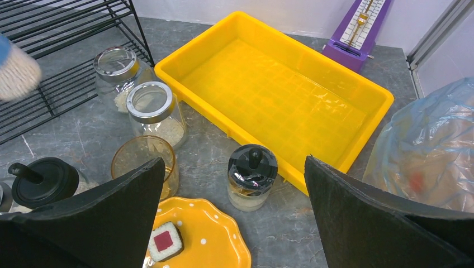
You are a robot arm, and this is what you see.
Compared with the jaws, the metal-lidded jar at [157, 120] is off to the left.
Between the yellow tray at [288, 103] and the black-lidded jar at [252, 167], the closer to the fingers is the black-lidded jar.
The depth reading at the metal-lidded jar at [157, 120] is 34.7 centimeters.
